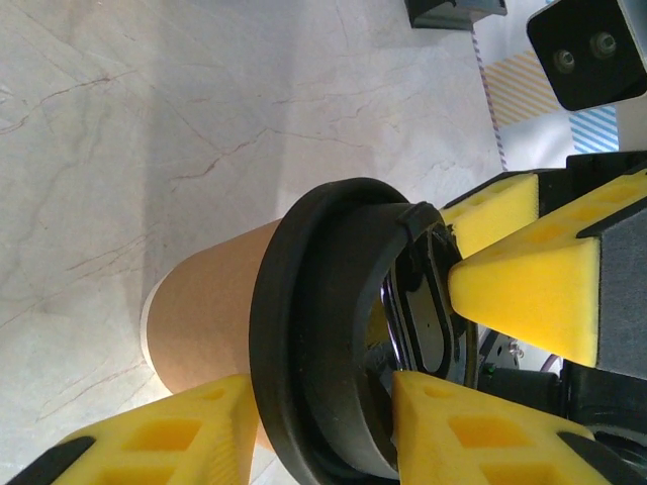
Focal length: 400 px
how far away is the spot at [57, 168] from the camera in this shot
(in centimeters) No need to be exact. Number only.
14
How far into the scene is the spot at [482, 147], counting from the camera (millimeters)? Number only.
478
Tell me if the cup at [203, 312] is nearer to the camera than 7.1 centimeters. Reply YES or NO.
NO
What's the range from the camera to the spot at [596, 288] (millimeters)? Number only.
97
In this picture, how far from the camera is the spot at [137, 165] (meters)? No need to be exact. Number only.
0.16
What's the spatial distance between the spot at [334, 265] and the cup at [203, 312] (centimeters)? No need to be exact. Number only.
5
